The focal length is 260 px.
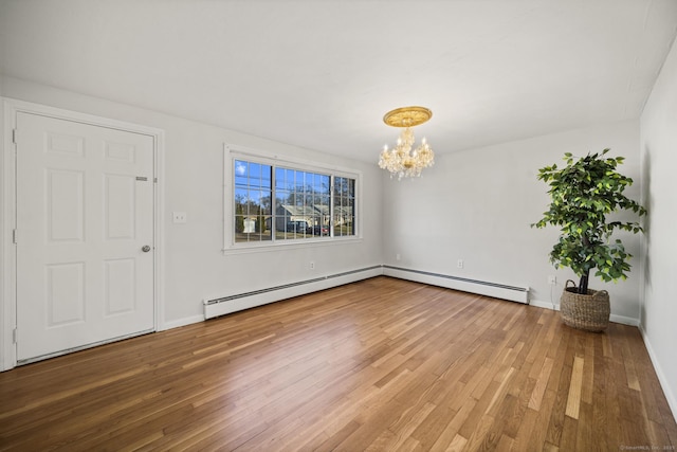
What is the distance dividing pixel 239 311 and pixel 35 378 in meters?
1.78

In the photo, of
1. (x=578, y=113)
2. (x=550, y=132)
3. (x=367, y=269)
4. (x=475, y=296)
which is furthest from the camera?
(x=367, y=269)

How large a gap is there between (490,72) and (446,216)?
9.65 ft

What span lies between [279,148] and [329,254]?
201 cm

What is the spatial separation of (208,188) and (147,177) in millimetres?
634

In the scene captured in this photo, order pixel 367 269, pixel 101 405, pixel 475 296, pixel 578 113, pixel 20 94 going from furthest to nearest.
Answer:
pixel 367 269 > pixel 475 296 > pixel 578 113 > pixel 20 94 > pixel 101 405

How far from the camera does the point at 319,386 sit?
1947mm

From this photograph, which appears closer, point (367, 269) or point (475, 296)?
point (475, 296)

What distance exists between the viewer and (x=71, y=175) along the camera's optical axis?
2.40 metres

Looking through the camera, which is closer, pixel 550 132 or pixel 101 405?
pixel 101 405

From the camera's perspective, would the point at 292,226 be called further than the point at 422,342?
Yes

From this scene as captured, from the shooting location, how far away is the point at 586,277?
2949 millimetres

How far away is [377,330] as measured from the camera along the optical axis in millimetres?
2912

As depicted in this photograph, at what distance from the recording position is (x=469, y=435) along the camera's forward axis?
1.51m

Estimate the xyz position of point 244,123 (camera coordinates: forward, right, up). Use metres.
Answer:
(3.19, -1.15, 1.26)

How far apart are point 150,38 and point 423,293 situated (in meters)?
4.42

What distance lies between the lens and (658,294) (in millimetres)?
2180

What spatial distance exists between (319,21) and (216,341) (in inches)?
114

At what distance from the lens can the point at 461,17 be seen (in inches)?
59.0

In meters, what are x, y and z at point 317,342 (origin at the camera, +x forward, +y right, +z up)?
(2.64, -0.21, -1.18)

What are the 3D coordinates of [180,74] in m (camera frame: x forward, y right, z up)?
(2.13, -1.30, 1.24)

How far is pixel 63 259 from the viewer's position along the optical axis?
93.9 inches

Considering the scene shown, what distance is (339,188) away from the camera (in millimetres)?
5059
